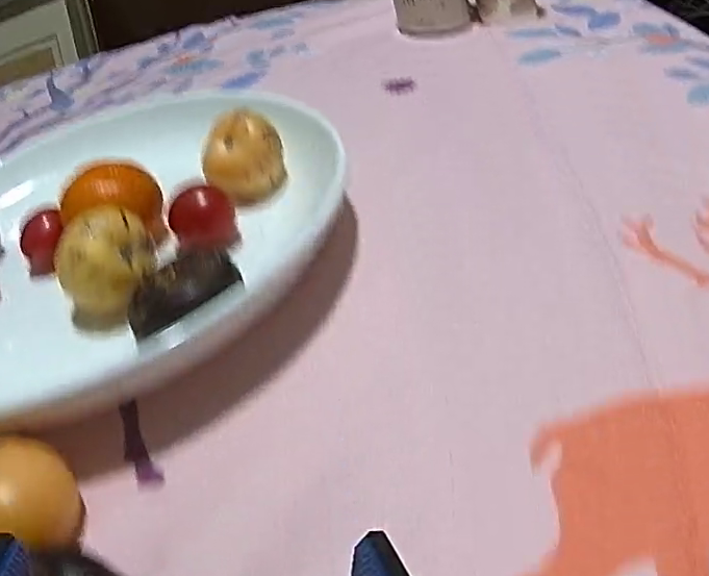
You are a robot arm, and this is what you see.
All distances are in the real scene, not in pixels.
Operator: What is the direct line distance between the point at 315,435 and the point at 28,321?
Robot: The distance is about 0.148 metres.
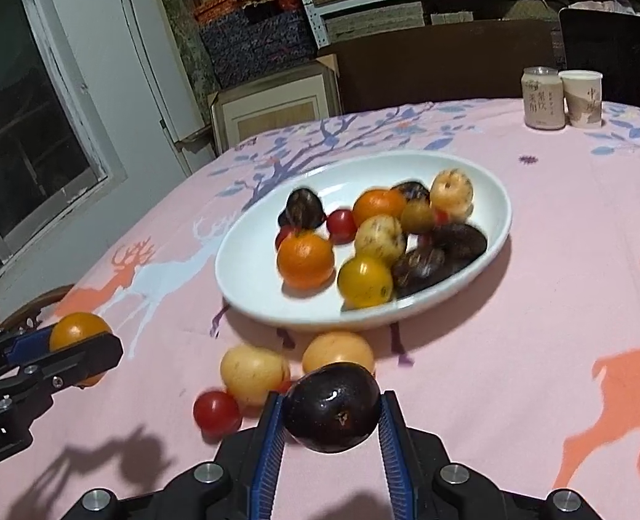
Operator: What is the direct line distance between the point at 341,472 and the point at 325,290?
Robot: The distance is about 0.147 metres.
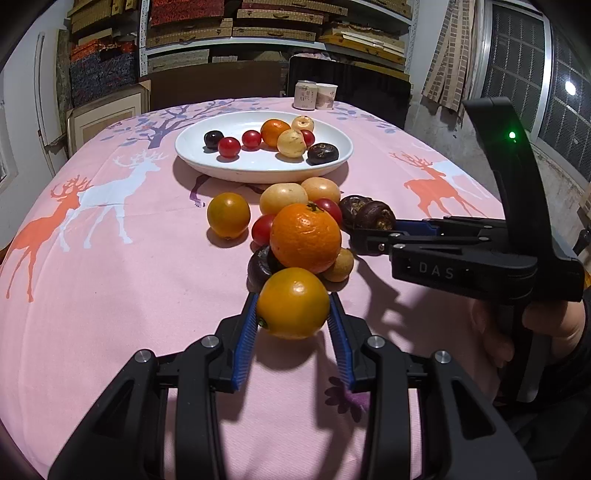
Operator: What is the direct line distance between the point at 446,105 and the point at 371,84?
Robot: The distance is about 0.552 metres.
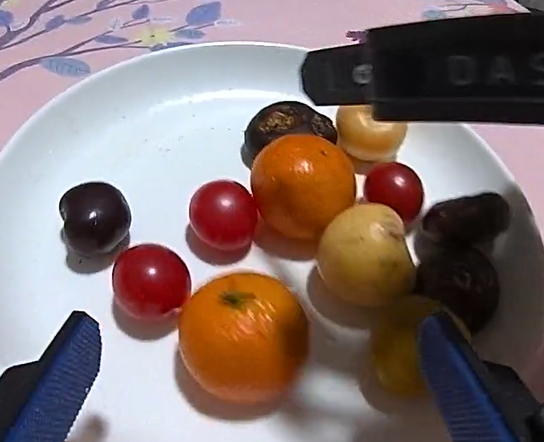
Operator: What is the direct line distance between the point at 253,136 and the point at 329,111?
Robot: The distance is about 0.063 metres.
